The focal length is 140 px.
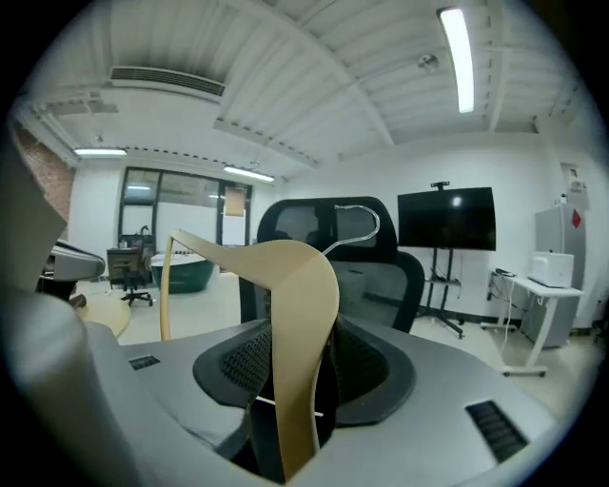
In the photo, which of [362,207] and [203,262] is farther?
[203,262]

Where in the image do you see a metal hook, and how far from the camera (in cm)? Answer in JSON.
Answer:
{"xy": [377, 225], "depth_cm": 35.1}

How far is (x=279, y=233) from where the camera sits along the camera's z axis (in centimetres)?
39.6

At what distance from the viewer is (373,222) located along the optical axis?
1.165ft

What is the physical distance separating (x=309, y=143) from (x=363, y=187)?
156.4 centimetres

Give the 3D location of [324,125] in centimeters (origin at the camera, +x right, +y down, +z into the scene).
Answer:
(48.5, -219.7, 224.2)

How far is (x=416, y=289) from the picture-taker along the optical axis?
314 millimetres

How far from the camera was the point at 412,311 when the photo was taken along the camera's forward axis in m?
0.31

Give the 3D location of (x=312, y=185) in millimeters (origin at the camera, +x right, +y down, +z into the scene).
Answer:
(380, -1610, 3913)

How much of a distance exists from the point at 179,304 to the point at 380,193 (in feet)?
13.75

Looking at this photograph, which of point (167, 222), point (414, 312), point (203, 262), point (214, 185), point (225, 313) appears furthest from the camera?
point (214, 185)

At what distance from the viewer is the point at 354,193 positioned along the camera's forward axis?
294.5 cm

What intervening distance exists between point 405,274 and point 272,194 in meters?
5.33

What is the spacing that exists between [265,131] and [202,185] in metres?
2.71

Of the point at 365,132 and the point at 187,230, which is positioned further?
the point at 187,230

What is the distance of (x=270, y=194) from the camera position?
511.0 centimetres

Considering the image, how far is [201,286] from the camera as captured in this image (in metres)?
2.68

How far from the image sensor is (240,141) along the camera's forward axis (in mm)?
2741
